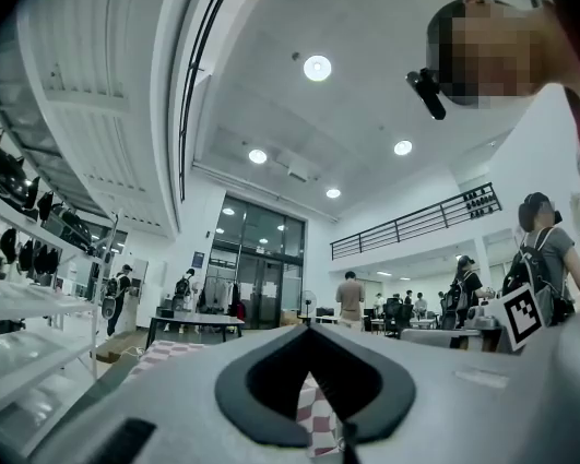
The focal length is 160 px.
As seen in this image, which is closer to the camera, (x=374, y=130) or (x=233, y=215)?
(x=374, y=130)

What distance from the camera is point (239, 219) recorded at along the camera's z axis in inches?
234.49

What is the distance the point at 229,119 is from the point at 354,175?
4671 mm

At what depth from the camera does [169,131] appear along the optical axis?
1.550 m

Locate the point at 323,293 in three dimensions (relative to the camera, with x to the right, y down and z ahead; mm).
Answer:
(1357, 2480, 6277)

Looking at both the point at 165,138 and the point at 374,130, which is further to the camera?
the point at 374,130

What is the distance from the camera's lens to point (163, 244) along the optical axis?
407.0 centimetres

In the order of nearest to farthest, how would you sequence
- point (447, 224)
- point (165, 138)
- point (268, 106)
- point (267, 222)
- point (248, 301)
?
point (165, 138) → point (447, 224) → point (268, 106) → point (248, 301) → point (267, 222)

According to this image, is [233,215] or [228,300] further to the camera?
[233,215]

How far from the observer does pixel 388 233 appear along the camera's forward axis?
5041 millimetres

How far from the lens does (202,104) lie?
3.210 meters

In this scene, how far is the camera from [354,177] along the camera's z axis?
5.895 metres

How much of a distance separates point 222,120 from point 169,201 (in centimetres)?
339.6

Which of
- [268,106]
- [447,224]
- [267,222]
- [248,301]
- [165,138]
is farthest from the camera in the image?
[267,222]

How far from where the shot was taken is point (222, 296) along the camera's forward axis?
4371mm

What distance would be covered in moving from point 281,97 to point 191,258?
514.8 centimetres

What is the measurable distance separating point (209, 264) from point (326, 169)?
16.921 ft

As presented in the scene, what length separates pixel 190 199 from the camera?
16.143 feet

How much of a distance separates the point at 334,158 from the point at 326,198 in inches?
79.31

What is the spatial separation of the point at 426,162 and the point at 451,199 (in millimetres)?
1875

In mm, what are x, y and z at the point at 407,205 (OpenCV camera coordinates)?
(3909, -933, 4708)

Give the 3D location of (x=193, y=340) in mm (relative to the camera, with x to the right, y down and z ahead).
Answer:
(-2115, 2283, 2877)

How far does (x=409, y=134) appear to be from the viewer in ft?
12.955
